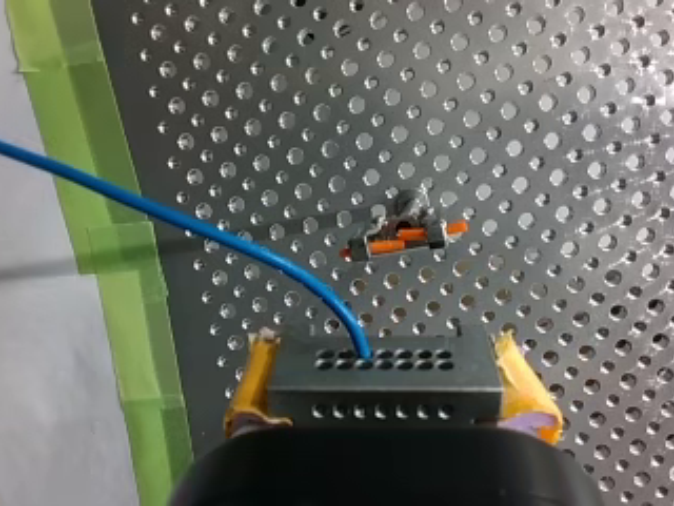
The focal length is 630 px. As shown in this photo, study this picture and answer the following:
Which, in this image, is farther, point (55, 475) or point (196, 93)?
point (55, 475)

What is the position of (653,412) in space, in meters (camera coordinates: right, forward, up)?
(0.181, 0.351, -0.091)

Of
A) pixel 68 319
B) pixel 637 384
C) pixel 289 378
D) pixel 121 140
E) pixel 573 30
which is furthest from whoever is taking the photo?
pixel 68 319

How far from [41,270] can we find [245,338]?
131 millimetres

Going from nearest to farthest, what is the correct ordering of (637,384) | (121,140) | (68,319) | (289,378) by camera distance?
(289,378) → (637,384) → (121,140) → (68,319)

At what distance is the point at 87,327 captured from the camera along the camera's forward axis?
0.398 m

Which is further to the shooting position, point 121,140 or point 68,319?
point 68,319

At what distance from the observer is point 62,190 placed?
0.385 meters

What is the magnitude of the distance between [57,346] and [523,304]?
0.934 feet

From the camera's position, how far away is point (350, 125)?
35.3 centimetres

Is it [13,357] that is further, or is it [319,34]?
[13,357]

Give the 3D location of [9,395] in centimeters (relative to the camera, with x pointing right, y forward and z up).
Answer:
(-20.9, 41.8, -9.1)

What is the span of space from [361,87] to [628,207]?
159 millimetres

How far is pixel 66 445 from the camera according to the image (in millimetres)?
416

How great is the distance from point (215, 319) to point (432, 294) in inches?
5.12

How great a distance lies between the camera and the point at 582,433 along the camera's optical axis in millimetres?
362

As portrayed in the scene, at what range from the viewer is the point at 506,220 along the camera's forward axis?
0.348m

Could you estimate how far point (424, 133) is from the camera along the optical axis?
1.141ft

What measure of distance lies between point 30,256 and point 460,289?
258mm

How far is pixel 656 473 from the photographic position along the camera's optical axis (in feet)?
1.169

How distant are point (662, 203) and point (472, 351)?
268 millimetres

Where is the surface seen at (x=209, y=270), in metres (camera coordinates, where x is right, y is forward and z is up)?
(-0.075, 0.378, -0.011)

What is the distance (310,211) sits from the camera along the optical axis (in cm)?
36.4
